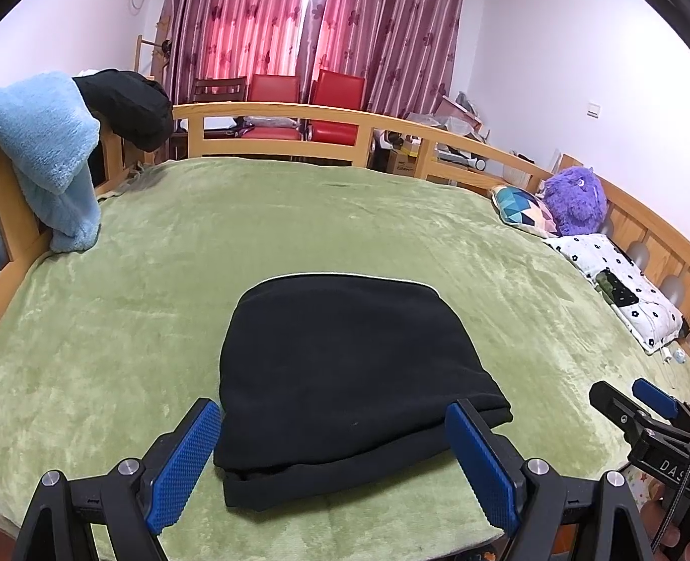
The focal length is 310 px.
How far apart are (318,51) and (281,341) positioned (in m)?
2.369

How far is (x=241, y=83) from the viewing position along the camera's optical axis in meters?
1.867

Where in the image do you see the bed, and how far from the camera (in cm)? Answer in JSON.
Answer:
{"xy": [137, 281], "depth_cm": 46.4}

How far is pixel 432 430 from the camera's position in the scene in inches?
10.79

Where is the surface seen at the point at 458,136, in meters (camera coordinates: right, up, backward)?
(0.474, 0.617, -1.148)

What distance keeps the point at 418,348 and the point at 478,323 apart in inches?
9.38

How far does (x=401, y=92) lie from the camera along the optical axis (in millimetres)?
2191

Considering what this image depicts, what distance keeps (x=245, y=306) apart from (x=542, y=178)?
1579 mm

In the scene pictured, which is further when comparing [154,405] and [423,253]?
[423,253]

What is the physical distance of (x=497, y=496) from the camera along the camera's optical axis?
6.4 centimetres

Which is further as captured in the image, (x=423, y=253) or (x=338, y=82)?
(x=338, y=82)

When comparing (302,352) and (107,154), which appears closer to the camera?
(302,352)

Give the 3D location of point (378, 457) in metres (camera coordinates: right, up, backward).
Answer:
(0.032, -0.158, -0.246)

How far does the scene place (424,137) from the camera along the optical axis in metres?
1.138

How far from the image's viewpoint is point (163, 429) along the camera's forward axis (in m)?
0.265

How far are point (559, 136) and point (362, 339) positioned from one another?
1.861 m

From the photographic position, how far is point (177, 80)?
5.781 ft

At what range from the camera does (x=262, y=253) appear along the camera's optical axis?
596mm
